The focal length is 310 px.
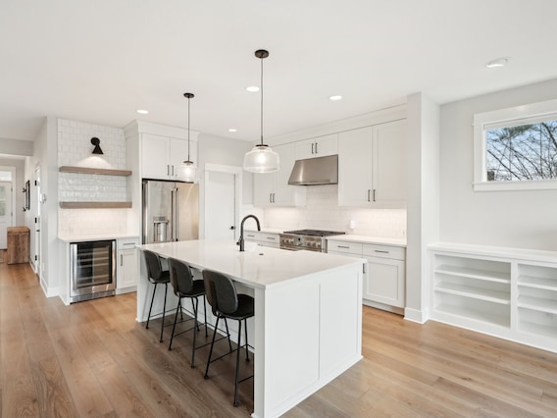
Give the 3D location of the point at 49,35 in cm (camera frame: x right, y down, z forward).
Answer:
(-171, -129, 226)

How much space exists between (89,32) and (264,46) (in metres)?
1.30

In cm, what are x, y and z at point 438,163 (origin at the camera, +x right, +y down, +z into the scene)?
(201, -57, 399)

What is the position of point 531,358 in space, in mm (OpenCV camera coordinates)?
(2230, 1318, 2835)

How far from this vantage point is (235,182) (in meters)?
6.02

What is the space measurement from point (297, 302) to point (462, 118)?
318cm

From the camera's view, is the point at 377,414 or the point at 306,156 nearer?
the point at 377,414

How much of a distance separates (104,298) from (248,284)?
3.43 metres

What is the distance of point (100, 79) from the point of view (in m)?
3.10

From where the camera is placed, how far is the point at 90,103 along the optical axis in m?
3.81

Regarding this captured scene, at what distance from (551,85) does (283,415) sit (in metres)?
3.95

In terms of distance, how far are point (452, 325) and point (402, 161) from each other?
2.00 m

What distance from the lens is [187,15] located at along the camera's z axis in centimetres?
208

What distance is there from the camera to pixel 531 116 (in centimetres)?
337

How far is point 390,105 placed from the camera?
3.99 m

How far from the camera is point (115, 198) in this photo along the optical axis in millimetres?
5062

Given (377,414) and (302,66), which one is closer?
(377,414)

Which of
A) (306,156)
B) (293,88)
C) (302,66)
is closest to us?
(302,66)

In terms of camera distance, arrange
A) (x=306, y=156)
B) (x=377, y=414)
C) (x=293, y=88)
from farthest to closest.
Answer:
(x=306, y=156), (x=293, y=88), (x=377, y=414)

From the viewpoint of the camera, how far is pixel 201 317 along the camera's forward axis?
3.51 metres

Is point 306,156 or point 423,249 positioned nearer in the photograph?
point 423,249

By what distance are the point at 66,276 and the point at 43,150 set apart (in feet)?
6.71

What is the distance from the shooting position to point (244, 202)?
606 centimetres
